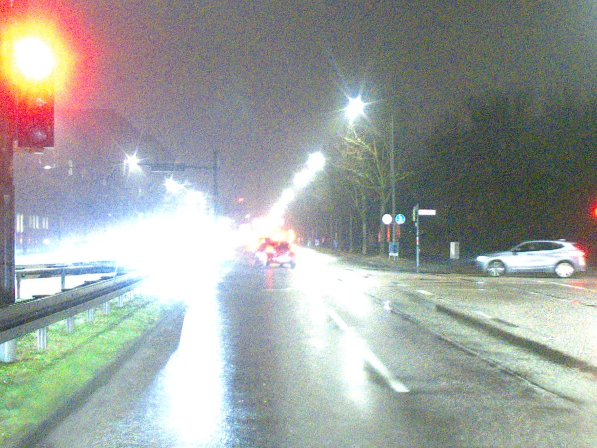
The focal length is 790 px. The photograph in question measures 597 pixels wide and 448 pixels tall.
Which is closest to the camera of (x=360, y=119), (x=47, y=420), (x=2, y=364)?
(x=47, y=420)

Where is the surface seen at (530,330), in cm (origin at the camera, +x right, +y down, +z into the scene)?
(404, 176, 1376)

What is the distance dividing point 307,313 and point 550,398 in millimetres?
9080

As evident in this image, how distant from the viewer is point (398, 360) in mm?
10476

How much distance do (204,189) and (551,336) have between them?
30897 millimetres

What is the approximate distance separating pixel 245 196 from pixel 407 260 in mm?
13557

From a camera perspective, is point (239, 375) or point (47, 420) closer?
point (47, 420)

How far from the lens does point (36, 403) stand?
6.43 m

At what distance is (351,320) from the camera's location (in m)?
15.3

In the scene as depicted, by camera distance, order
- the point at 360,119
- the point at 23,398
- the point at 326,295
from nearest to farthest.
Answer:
the point at 23,398 → the point at 326,295 → the point at 360,119

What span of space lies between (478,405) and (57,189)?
208 ft

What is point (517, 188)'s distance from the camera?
63525mm

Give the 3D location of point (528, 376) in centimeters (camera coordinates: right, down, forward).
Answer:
(273, 172, 933)

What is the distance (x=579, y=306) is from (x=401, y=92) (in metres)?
38.8

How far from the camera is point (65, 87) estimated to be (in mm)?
8658

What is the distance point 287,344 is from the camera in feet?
39.0

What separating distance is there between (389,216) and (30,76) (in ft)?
149

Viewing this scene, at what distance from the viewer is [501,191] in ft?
214

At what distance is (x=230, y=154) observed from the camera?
4189 cm

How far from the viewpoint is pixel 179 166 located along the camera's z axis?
45.4 meters

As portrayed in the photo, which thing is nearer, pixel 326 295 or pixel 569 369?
pixel 569 369

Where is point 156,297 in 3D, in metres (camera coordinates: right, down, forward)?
(-3.11, 1.53, 17.14)
